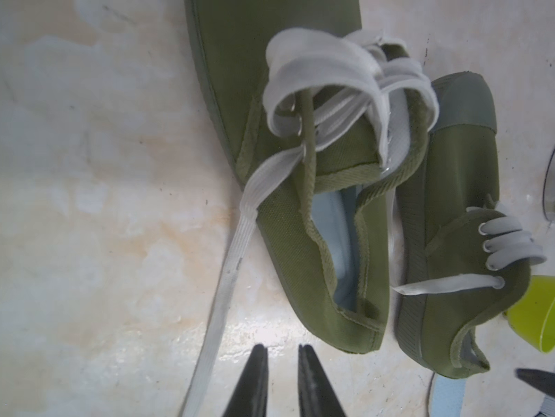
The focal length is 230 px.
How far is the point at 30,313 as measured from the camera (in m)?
0.117

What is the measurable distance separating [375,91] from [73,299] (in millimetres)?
175

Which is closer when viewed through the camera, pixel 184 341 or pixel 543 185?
pixel 184 341

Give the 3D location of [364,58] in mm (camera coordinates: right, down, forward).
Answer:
(32, -52, 89)

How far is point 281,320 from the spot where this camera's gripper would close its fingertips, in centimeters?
10.0

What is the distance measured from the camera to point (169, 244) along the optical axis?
14.2 cm

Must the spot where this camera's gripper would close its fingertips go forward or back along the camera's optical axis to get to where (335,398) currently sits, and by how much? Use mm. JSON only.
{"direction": "back", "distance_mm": 29}

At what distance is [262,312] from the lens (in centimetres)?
17.8

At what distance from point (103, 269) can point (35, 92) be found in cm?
8.6

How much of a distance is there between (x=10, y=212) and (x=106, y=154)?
48mm

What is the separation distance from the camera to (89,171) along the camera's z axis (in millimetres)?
120

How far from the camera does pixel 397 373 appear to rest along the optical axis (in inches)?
10.70

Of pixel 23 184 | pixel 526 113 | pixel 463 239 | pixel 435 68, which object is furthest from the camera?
pixel 526 113

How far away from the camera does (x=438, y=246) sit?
18.7 centimetres

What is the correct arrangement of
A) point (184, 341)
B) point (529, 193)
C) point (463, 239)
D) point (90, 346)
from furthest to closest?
point (529, 193)
point (463, 239)
point (184, 341)
point (90, 346)

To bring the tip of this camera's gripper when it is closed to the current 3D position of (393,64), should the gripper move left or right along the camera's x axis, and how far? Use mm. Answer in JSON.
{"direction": "right", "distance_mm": 47}

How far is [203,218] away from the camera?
0.489ft

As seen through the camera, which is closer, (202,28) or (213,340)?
(202,28)

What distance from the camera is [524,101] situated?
293 mm

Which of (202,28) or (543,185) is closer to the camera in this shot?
(202,28)

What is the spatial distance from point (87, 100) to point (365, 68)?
129mm

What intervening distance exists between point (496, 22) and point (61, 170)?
38.6 cm

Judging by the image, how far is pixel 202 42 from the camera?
111mm

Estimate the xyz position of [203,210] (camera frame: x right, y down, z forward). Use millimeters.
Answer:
(-48, 2, 148)

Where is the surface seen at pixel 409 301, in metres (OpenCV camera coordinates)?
(0.130, 0.086, 0.229)

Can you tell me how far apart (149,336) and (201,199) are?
88 millimetres

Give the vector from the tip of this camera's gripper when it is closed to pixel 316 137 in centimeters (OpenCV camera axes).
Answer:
(1.7, -8.0, 0.1)
